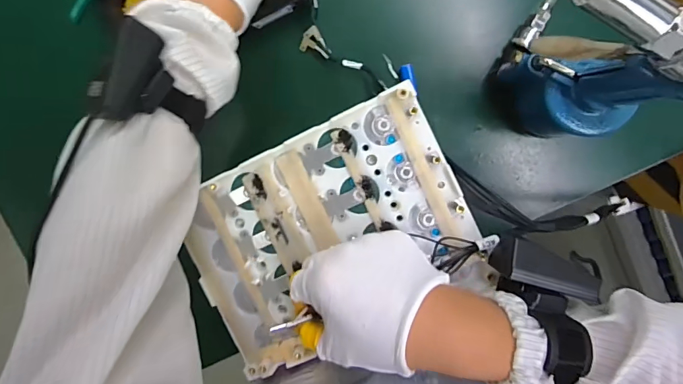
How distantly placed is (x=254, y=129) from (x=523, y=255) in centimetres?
35.8

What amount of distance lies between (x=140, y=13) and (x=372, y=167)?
0.22 metres

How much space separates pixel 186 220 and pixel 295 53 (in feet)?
0.84

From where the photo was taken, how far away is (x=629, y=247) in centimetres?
84.7

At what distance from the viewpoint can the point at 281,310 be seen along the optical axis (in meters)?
0.37

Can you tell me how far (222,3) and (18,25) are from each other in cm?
39.3

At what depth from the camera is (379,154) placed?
0.34 meters

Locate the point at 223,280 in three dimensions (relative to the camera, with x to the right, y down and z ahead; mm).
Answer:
(-108, 81, 377)

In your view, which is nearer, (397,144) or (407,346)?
(407,346)

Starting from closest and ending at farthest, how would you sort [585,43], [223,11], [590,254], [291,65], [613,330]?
[585,43] → [613,330] → [223,11] → [291,65] → [590,254]

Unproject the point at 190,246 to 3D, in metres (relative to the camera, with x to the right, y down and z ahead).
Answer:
(-0.136, 0.049, 0.368)

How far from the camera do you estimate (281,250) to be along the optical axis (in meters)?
0.36

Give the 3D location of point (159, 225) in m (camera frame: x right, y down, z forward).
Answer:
(-0.127, 0.023, 0.284)

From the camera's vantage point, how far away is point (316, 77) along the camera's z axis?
483mm

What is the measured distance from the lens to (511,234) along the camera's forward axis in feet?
1.15

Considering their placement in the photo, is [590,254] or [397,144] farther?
[590,254]

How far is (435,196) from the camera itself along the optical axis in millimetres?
342

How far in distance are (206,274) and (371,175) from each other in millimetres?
174

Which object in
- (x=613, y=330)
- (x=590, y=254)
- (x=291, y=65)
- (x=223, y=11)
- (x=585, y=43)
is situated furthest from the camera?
(x=590, y=254)

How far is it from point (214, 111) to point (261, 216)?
10.0 cm

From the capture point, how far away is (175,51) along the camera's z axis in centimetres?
30.8

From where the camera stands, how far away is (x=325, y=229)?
1.156 feet
